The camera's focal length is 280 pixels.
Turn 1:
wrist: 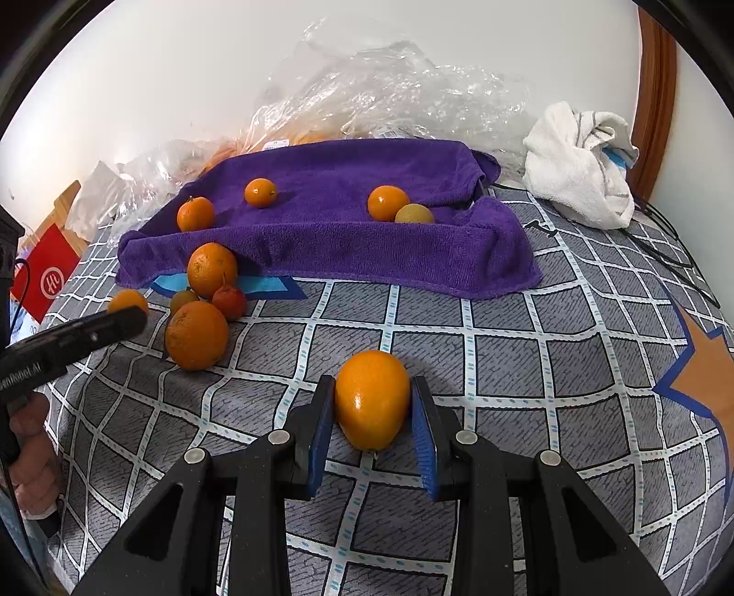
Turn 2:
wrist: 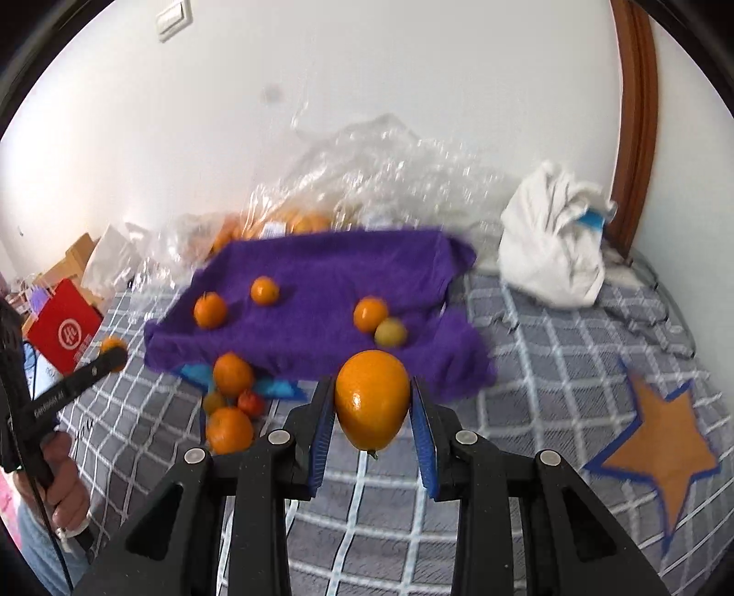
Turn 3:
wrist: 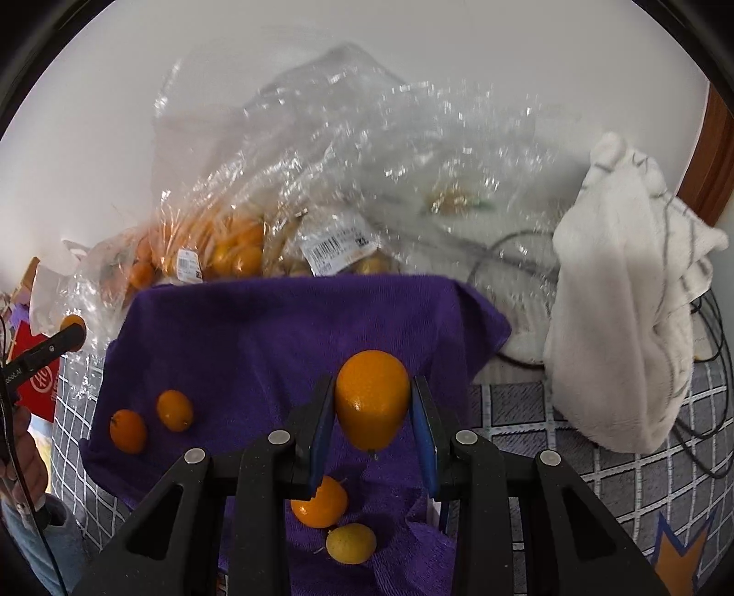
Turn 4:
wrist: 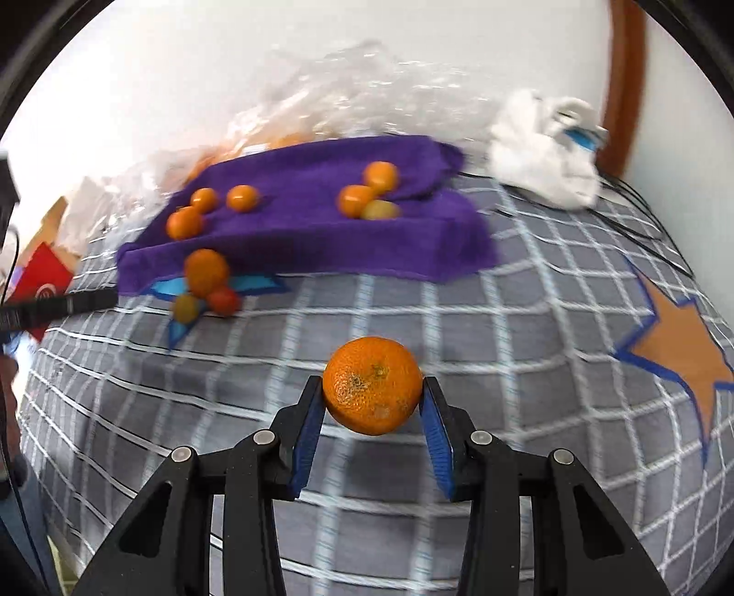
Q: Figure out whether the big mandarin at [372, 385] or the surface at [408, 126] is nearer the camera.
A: big mandarin at [372, 385]
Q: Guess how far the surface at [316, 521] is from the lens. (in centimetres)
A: 10.2
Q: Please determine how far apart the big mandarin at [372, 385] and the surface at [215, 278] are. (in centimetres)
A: 15.7
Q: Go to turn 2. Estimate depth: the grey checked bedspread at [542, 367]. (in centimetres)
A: 21.1
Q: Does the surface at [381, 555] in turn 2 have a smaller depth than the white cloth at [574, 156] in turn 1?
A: Yes
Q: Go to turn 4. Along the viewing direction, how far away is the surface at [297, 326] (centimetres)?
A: 17.8
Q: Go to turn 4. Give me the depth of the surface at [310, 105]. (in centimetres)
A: 35.4
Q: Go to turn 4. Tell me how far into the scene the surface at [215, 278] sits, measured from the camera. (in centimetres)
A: 19.0
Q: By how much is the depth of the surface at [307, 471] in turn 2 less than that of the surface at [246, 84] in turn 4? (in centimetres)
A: 26.5
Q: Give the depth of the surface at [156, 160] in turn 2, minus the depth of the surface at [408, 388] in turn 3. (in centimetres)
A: 32.3
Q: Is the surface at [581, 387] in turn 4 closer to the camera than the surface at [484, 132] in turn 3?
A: Yes
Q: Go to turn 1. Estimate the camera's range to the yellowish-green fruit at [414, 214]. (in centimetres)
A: 18.3
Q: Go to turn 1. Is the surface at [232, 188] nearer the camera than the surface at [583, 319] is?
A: No
